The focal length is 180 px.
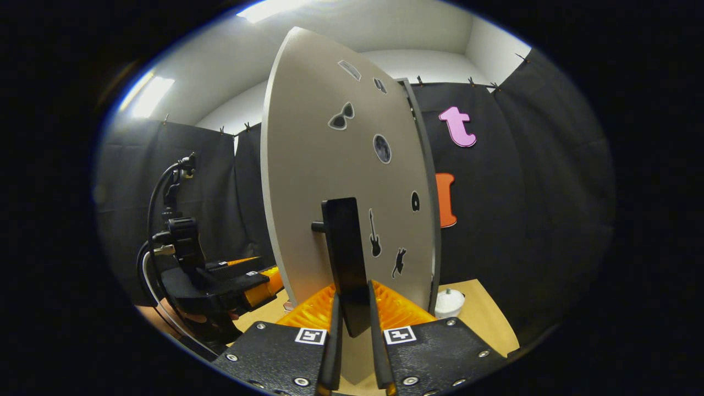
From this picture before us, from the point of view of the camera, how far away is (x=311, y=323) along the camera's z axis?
0.239 feet
